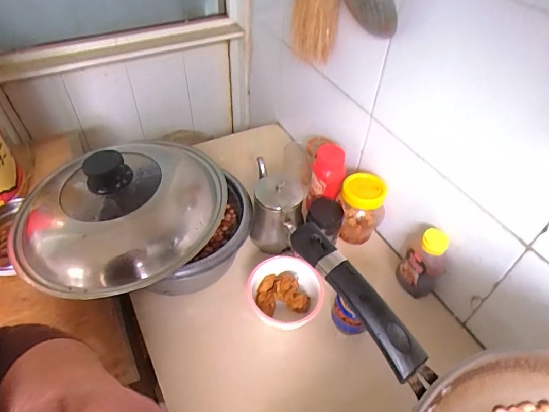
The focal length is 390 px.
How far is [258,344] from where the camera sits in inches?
25.10

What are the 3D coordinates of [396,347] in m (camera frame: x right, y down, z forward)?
(0.112, 0.129, 0.354)

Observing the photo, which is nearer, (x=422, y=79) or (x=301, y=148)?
(x=422, y=79)

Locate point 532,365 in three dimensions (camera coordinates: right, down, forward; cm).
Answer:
(25.4, 15.7, 38.3)

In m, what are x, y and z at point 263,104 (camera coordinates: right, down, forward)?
(-0.032, -0.291, 1.111)

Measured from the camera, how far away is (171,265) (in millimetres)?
573

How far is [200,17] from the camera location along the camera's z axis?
3.248ft

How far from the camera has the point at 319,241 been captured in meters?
0.406

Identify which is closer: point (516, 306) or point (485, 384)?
point (485, 384)

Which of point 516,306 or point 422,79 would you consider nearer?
point 516,306

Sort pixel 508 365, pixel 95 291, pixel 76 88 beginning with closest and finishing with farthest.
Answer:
pixel 508 365 < pixel 95 291 < pixel 76 88

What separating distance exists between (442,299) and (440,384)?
374 millimetres

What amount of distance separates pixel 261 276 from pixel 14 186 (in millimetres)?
528

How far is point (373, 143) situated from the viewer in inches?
28.46

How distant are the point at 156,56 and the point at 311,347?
0.807 meters

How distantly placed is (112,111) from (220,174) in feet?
2.051

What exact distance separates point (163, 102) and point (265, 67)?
0.365 meters

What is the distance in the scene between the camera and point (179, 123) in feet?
4.088

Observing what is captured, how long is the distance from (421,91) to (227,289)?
1.616ft

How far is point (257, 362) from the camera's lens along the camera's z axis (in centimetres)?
61.9

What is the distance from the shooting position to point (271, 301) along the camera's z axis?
644 millimetres

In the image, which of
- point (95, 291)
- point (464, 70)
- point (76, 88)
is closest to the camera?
point (95, 291)

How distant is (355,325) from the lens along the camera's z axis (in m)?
0.597
